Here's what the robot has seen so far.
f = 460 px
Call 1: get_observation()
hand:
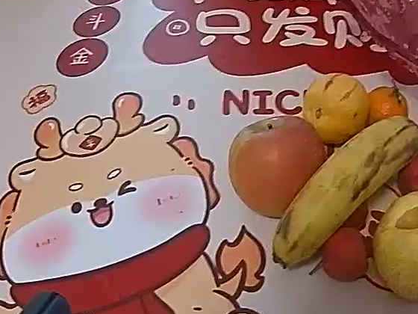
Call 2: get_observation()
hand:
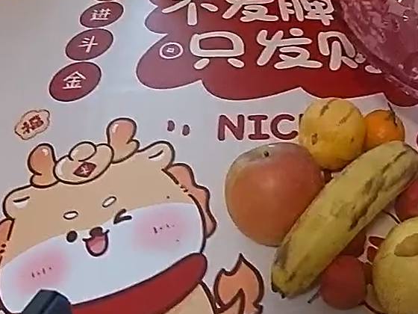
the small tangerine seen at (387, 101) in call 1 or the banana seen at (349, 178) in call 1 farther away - the small tangerine
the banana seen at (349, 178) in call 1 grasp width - 3.7 centimeters
